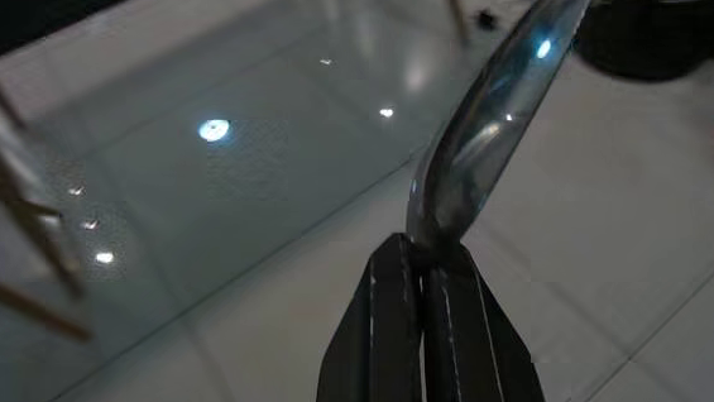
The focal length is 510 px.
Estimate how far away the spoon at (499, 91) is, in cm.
11.1
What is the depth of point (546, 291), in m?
0.87
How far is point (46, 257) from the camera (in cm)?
97.8
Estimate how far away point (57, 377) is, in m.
0.92
